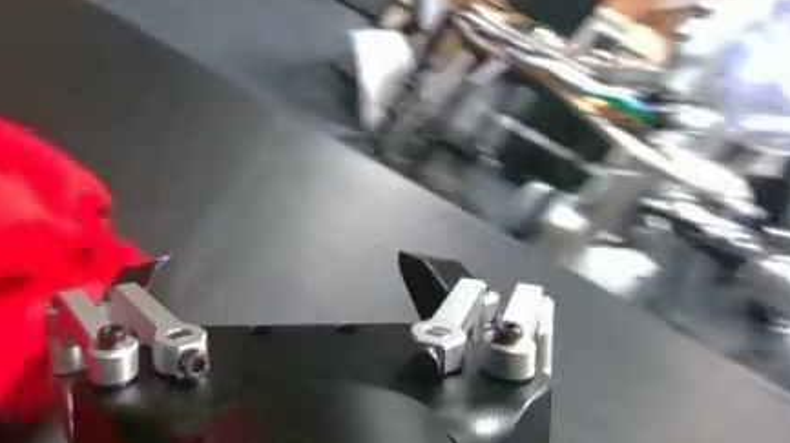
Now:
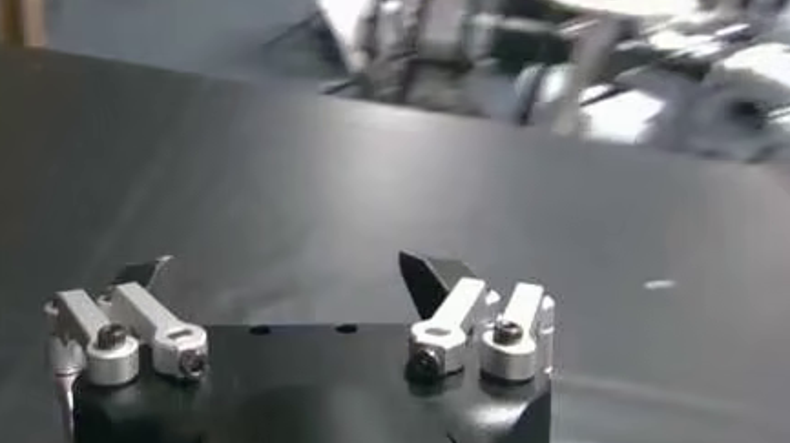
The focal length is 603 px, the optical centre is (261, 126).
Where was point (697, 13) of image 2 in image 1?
[744, 202]
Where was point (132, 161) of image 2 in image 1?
[196, 202]
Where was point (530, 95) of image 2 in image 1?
[534, 213]
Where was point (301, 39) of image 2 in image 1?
[325, 75]
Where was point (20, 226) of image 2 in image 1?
hidden
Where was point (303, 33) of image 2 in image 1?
[328, 71]
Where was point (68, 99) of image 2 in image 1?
[129, 88]
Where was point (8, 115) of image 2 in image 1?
[56, 86]
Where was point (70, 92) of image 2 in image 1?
[132, 79]
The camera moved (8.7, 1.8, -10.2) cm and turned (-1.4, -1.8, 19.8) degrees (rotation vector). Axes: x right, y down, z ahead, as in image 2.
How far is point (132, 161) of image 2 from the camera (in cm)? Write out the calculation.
Same point in image 1: (196, 202)
Lens distortion: small
Corrected for the turn = (196, 202) rotated by (1.4, 1.8, -19.8) degrees = (242, 201)
Disparity in x = 242 − 132 = 110 px
Pixels from centre = 242 − 261 = -19 px
Depth = (focal length × move right − pixels from centre × move ahead) / disparity = (603 × 8.7 − (-19) × (-10.2)) / 110 = (5246.1 − 193.8) / 110 = 5052.3 / 110 = 45.9 cm
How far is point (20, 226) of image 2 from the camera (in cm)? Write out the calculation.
Same point in image 1: hidden, so can't triangulate
Depth ≈ 37.0 cm
